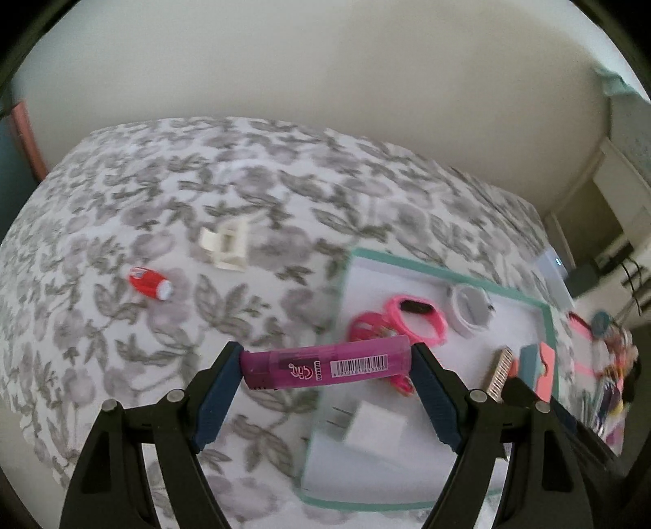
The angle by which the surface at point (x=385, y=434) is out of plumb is 87 deg.
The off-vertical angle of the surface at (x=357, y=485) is 90 deg.
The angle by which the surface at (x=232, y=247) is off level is 22 deg.
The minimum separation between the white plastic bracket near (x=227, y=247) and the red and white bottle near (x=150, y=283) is 48 millimetres.
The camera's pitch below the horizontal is 57 deg.
